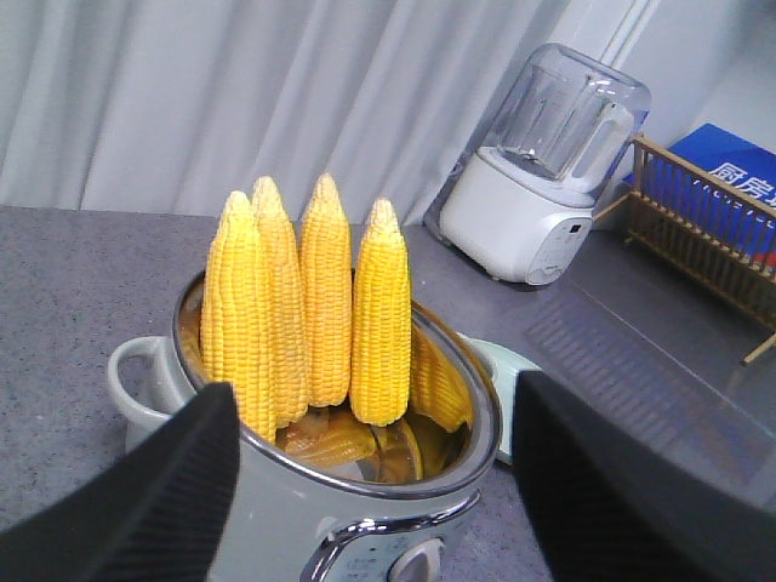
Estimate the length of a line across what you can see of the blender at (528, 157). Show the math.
Physical size ≈ 21.3 cm
Endpoints: (487, 134), (598, 198)
Apparent size = sqrt((598 - 487)^2 + (198 - 134)^2) = 128 px
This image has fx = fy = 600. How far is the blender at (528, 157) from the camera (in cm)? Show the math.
Depth = focal length * physical size / apparent size = 600 * 21.3 / 128 = 99.8 cm
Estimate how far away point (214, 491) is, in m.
0.103
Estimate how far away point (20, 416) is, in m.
0.440
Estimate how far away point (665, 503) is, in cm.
7.4
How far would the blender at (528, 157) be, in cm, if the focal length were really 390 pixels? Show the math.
Depth = focal length * physical size / apparent size = 390 * 21.3 / 128 = 64.9 cm
